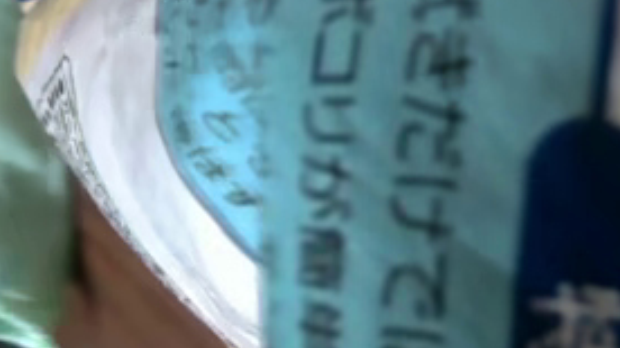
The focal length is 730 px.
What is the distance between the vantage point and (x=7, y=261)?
249mm

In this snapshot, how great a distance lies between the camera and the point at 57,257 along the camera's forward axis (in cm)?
25.6

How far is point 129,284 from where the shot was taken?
231 mm

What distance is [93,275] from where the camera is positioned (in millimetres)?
252
